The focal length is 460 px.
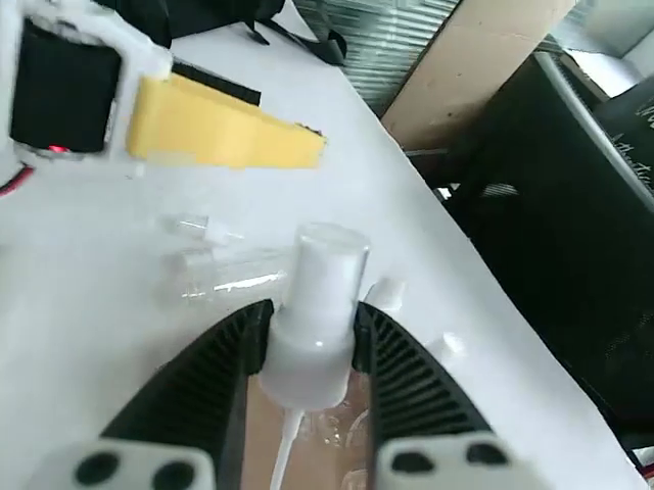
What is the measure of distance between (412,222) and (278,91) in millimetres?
236

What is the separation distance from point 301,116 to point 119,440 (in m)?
0.531

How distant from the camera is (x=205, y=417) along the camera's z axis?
0.288 ft

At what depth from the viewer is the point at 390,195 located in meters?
0.563

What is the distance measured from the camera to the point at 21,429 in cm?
26.7

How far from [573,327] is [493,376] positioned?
20.6 centimetres

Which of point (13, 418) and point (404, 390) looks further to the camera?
point (13, 418)

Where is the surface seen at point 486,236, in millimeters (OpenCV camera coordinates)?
(223, -13, 680)

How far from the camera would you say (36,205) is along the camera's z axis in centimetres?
34.9

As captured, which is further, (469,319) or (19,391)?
(469,319)

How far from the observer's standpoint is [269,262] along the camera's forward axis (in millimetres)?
418

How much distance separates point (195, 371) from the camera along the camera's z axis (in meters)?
0.100

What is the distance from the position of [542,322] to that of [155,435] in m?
0.641

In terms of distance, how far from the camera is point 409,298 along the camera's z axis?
0.473m

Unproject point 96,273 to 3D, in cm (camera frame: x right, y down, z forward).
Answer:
(-17.7, 2.0, 34.1)

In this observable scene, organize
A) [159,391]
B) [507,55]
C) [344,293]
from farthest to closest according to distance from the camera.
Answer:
[507,55] > [344,293] > [159,391]

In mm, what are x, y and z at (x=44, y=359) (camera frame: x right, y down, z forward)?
(-185, 73, 294)

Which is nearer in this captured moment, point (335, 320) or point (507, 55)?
point (335, 320)

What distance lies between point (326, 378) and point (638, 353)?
554 millimetres

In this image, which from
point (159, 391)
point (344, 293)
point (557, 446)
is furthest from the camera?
point (557, 446)

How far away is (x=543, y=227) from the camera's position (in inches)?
22.99

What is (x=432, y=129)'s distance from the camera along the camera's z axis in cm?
147.6

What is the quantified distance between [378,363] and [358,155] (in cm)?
49.5
